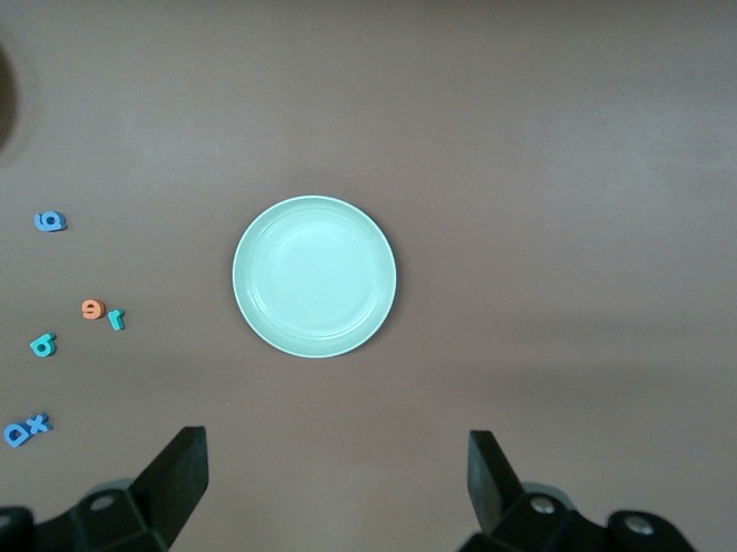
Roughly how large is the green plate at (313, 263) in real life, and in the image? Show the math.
Actual size ≈ 19.8 cm
Opposite edges: (233, 276), (395, 276)
Size in pixels = 395 − 233 = 162 px
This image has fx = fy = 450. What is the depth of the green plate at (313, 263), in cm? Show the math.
Distance = focal length × actual size / size in pixels = 450 × 19.8 / 162 = 55.0 cm
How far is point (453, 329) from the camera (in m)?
0.566
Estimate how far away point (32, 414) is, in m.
0.607
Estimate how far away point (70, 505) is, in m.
0.625
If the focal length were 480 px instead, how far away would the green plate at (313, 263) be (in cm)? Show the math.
Distance = focal length × actual size / size in pixels = 480 × 19.8 / 162 = 58.7 cm
